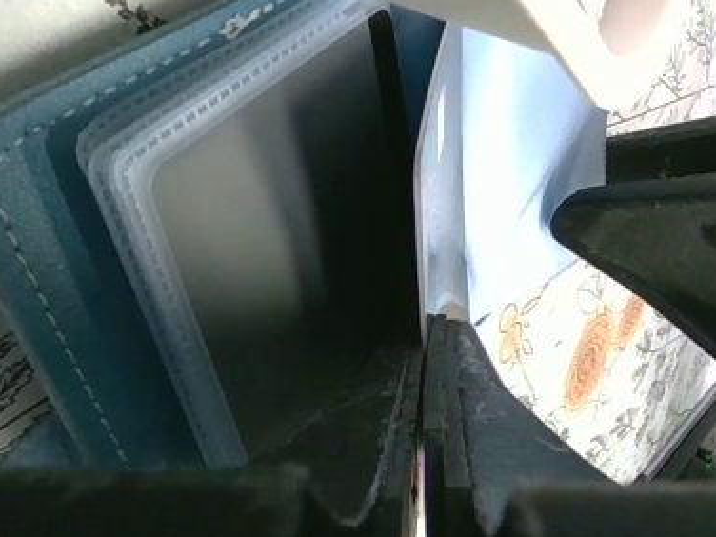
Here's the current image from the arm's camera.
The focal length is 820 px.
From where the picture was taken, the point at (315, 433) is about 9.1 centimeters away.
From where the picture was taken, the point at (42, 19) is about 9.7 centimeters away.
From where the picture was taken, the point at (475, 248) is about 18.2 centimeters away.
From where the picture was taken, the point at (446, 440) is about 8.7 centimeters away.
